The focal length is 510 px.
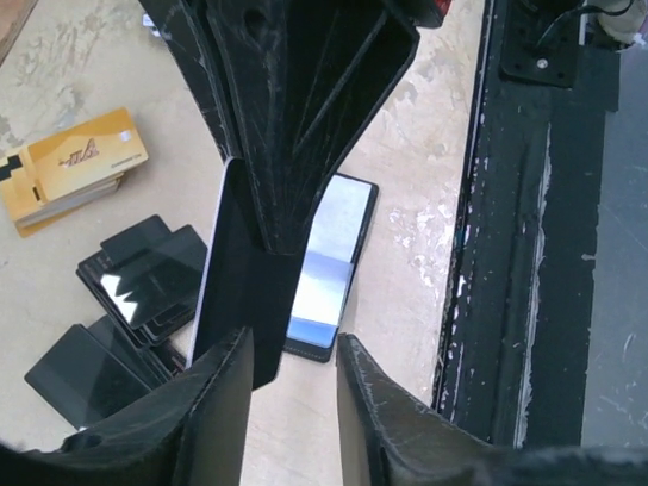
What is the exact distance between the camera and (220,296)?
0.530 ft

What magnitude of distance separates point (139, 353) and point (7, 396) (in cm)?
11.0

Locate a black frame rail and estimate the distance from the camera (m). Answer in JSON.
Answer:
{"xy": [510, 207], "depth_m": 0.445}

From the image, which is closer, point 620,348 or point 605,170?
point 620,348

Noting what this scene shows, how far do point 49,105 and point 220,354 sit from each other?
0.43 m

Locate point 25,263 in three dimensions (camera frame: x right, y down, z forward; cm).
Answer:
(-24.5, 1.7, 41.4)

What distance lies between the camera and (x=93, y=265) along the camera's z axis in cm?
39.8

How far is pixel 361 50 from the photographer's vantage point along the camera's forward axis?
0.14 meters

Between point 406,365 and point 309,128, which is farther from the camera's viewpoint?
point 406,365

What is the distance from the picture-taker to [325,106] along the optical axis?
0.14 meters

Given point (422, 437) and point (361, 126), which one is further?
point (361, 126)

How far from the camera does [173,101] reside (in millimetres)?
464

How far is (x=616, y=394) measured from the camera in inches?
15.70

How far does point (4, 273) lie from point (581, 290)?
0.47 meters

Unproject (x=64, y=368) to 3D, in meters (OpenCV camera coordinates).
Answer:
(-0.191, 0.093, 0.371)

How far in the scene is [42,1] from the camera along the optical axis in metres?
0.49

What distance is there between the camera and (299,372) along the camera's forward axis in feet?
1.31

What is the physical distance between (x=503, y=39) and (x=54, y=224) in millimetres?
439
